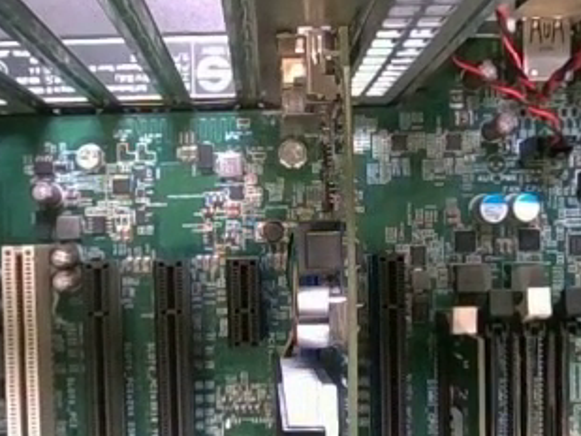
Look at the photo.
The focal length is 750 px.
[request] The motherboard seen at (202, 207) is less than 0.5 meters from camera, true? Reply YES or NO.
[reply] YES
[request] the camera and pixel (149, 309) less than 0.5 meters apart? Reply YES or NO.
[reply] YES
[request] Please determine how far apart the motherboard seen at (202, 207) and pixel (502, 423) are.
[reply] Approximately 0.106 meters.
